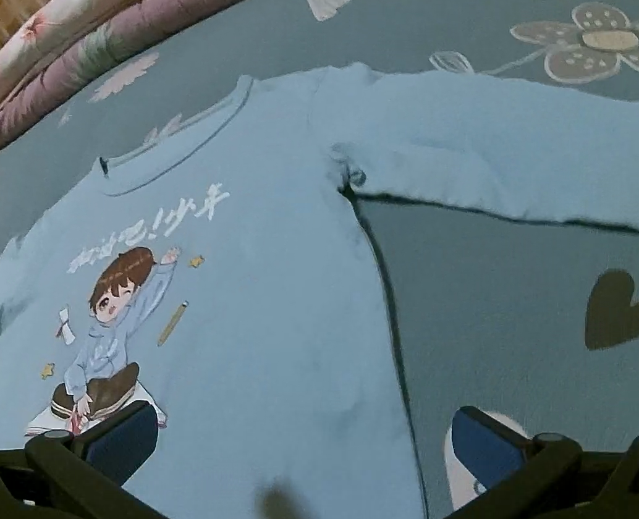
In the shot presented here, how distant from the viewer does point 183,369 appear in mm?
232

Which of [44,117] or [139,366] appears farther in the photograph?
[44,117]

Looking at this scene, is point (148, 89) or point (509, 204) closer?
point (509, 204)

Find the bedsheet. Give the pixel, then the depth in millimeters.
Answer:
(539, 322), 175 millimeters

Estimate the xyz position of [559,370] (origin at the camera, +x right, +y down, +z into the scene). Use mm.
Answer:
(94, 41, 159)

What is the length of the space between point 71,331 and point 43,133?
0.653 meters

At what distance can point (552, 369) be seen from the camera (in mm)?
161

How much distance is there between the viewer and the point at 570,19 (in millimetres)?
319

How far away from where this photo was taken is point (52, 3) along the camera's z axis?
746mm

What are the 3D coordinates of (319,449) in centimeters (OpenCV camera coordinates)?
(0.0, 7.7, 17.7)

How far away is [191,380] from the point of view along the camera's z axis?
0.738 feet

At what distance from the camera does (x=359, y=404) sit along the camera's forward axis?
0.599 ft

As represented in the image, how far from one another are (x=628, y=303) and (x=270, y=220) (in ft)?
0.665

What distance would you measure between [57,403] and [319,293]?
193 millimetres

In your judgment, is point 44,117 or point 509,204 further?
point 44,117

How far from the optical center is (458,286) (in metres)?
0.202

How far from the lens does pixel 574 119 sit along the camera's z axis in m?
0.238

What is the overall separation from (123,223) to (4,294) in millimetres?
171
